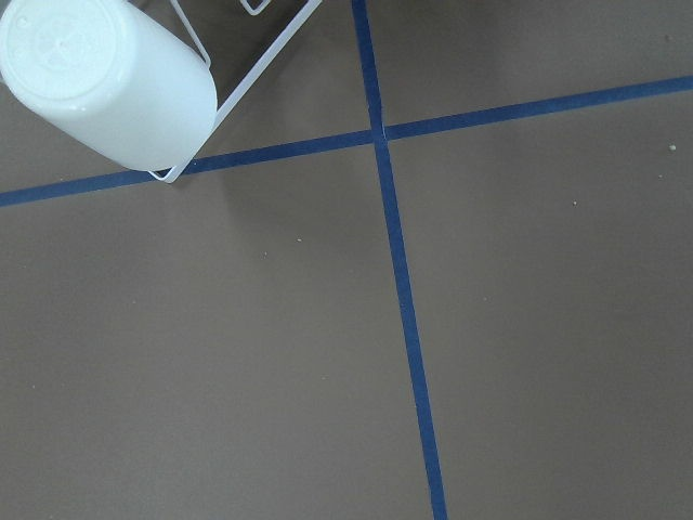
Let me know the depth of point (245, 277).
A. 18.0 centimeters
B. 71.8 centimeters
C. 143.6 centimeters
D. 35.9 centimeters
D
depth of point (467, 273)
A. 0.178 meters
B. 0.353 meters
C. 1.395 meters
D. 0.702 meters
B
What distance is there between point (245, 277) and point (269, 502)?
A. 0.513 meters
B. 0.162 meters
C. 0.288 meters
B
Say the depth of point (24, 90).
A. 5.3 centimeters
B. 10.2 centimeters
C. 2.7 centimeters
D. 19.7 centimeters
D
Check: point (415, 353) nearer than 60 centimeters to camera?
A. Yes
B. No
A
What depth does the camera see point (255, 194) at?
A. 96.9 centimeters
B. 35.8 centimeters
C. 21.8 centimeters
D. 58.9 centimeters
B
